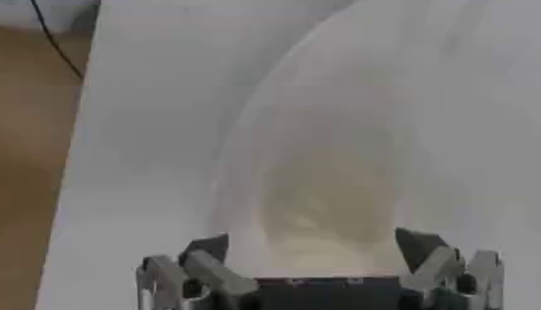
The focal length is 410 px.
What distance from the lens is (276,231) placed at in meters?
0.258

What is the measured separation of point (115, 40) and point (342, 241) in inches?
7.30

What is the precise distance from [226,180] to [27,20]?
0.797m

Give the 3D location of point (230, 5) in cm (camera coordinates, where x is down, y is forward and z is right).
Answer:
(-9.0, 24.7, -2.4)

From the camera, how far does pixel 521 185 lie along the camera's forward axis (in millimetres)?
273

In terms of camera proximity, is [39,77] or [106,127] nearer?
[106,127]

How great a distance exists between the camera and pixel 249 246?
0.254 metres

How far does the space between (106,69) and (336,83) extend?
5.37 inches

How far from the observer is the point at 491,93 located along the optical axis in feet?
0.848

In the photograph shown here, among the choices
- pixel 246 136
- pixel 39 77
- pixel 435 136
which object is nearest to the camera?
pixel 246 136

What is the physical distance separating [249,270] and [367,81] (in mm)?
137

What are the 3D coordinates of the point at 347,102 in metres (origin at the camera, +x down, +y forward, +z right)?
(-0.032, 0.251, 0.048)

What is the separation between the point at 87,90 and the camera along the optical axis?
247 millimetres

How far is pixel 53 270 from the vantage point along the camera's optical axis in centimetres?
26.0

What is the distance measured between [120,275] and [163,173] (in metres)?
0.069

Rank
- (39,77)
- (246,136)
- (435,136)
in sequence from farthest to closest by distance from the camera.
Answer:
(39,77), (435,136), (246,136)

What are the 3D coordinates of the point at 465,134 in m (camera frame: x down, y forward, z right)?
(-0.014, 0.264, 0.130)

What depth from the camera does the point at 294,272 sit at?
0.866ft

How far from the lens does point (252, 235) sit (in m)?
0.254

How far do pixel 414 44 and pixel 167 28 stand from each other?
149 millimetres

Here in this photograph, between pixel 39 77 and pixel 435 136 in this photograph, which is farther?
pixel 39 77

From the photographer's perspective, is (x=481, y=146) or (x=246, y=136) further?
(x=481, y=146)

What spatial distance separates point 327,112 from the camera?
25.0 centimetres
